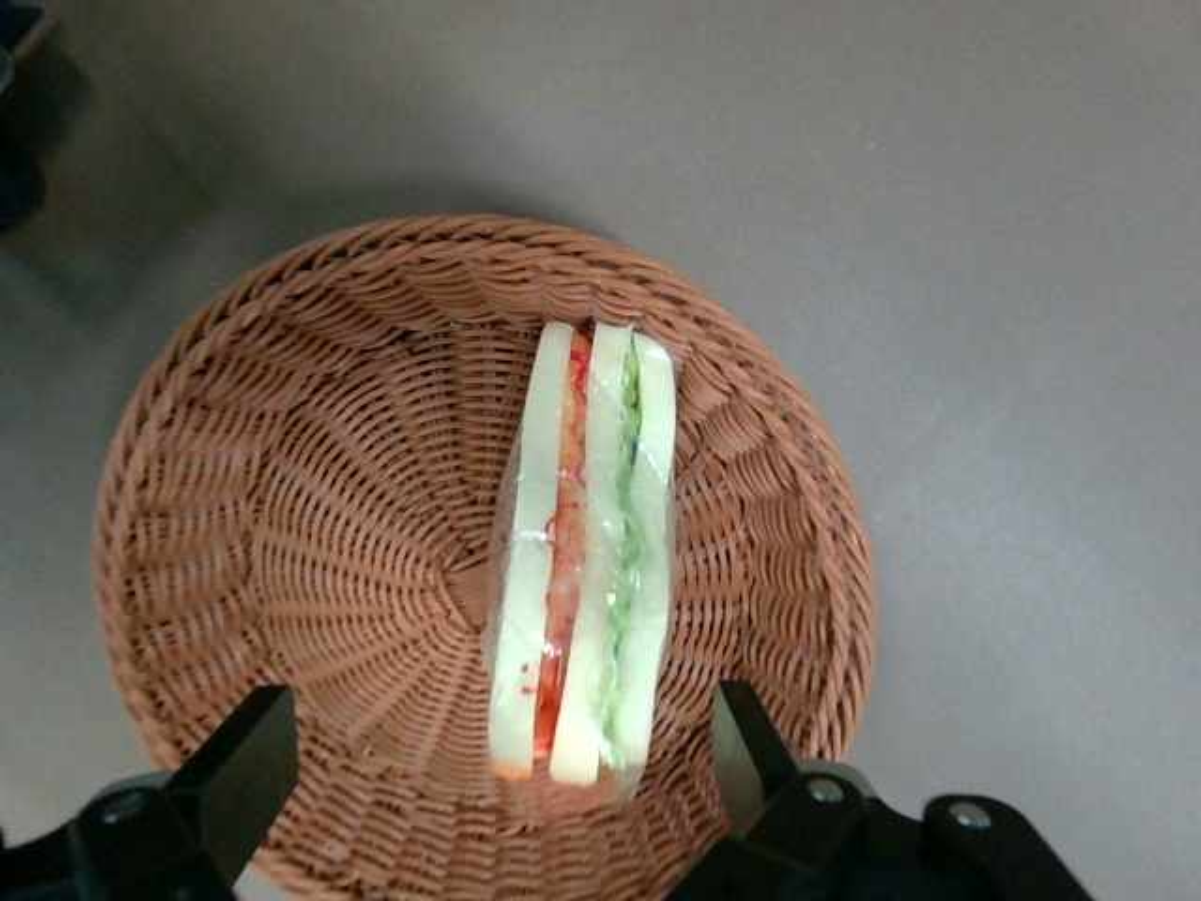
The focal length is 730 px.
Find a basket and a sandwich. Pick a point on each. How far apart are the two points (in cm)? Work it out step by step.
Basket: at (299, 507), depth ≈ 30.5 cm
Sandwich: at (582, 565), depth ≈ 20.5 cm
Gap in the image plane ≈ 12.3 cm
Depth gap = 30.5 − 20.5 = 10.0 cm
Total distance = √(gap in the image plane² + depth gap²) = √(12.3² + 10.0²) = 15.9 cm
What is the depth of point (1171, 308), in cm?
27.9
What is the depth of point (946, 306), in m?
0.285
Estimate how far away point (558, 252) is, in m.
0.236
